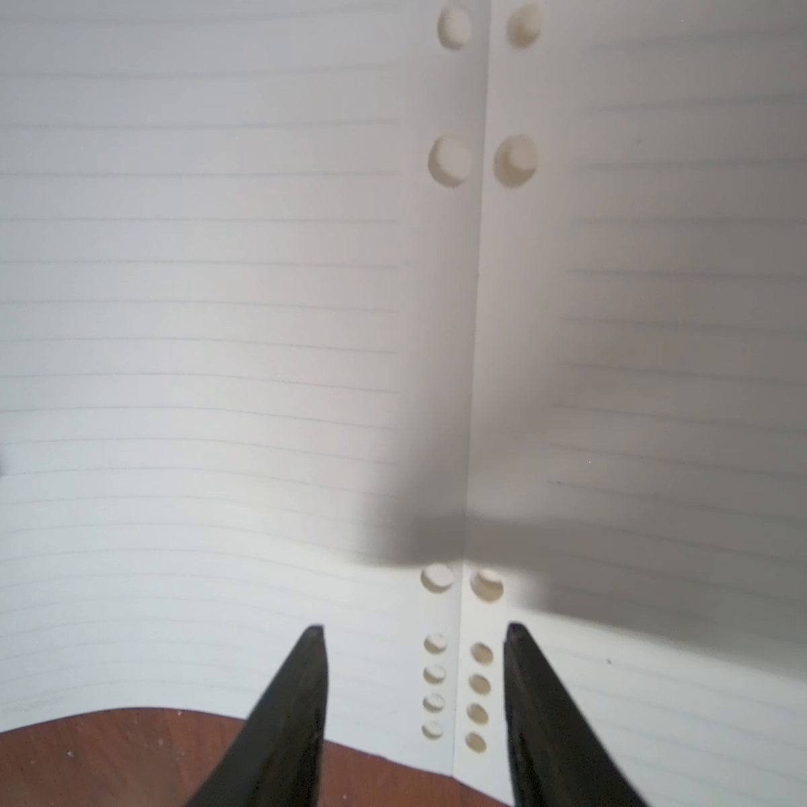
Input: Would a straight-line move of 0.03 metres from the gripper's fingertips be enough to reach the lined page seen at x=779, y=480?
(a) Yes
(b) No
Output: b
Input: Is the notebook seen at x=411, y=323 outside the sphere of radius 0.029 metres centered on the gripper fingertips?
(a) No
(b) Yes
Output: b
